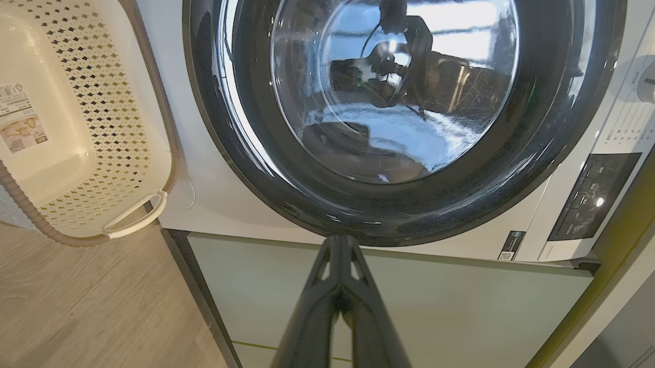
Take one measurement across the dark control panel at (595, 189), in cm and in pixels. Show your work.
Real size: about 14.5 cm
Edge pixels: (567, 240), (616, 154)
Size in the image = sqrt((616 - 567)^2 + (240 - 154)^2) = 99 px
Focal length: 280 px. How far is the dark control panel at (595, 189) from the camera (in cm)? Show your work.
Distance = focal length * real size / size in the image = 280 * 14.5 / 99 = 41.0 cm
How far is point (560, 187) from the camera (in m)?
0.391
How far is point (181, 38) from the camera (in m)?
0.364
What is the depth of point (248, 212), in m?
0.512
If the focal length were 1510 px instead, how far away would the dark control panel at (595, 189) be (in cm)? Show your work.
Distance = focal length * real size / size in the image = 1510 * 14.5 / 99 = 221.2 cm
